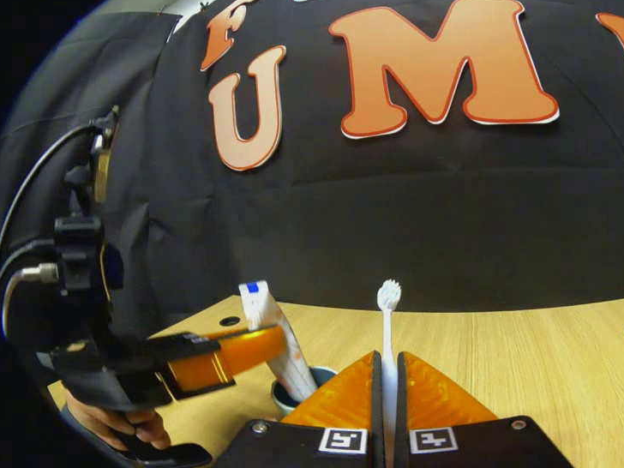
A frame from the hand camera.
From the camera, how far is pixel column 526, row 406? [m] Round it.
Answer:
About 0.18 m
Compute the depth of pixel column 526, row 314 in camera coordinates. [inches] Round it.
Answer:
About 14 in
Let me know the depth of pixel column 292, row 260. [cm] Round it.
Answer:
About 64 cm
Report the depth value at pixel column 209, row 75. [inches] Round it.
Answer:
About 27 in
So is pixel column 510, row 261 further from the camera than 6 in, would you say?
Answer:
Yep
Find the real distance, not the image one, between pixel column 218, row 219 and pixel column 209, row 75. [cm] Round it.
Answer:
About 52 cm
